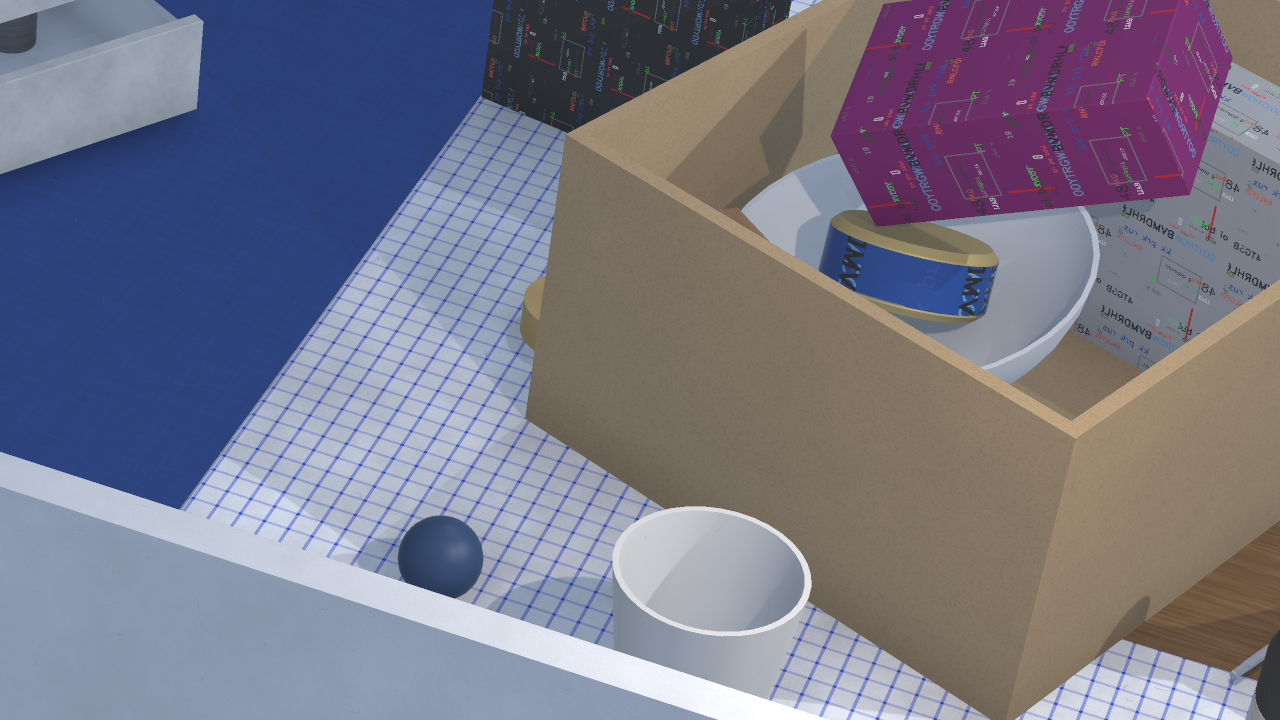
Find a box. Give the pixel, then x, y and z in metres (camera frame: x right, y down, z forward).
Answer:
(1029, 105), at (0.182, -0.119, 1.867)

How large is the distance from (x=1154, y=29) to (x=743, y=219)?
0.737 feet

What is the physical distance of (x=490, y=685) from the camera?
1.57m

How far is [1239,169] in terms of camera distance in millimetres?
1976

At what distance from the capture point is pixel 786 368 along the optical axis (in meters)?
1.85

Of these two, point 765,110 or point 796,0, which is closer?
point 765,110

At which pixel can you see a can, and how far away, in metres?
[911,267], 1.924 metres

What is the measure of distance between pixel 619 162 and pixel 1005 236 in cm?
23.4

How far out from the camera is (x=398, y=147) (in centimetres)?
330.4

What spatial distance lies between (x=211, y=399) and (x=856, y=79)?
1.16m

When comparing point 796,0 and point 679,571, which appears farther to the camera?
point 796,0

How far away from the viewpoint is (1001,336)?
6.472ft

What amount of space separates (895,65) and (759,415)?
7.55 inches

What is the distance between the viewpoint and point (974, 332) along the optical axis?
1979 mm

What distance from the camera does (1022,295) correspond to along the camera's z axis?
1.98m

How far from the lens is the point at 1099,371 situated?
2076 millimetres

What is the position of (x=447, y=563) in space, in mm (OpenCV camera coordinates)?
(-88, 94, 1839)

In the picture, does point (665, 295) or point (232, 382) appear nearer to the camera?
point (665, 295)

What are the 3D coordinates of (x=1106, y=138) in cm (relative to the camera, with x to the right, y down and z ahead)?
(21.7, -10.3, 186.0)
